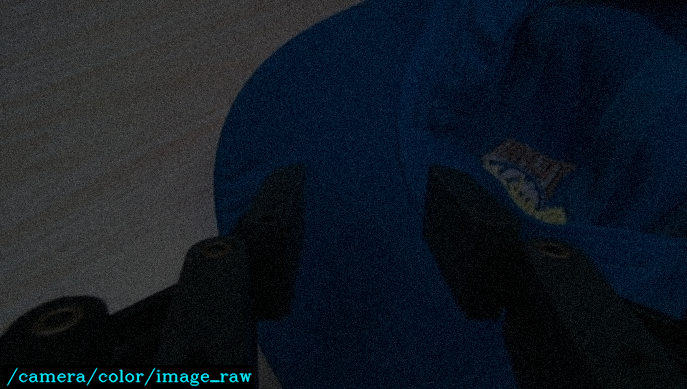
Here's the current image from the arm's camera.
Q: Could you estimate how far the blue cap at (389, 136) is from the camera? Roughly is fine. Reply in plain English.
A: Somewhere near 13 centimeters.
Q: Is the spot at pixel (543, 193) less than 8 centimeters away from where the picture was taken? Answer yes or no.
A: No
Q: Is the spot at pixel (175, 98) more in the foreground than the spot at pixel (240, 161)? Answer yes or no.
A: No
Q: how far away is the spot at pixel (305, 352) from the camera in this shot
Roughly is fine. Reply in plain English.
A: Estimated at 11 centimeters.
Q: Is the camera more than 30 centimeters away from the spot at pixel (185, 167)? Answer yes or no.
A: No
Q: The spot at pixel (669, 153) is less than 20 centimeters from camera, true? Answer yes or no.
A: Yes
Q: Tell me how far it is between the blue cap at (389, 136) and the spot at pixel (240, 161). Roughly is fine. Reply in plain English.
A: approx 5 centimeters
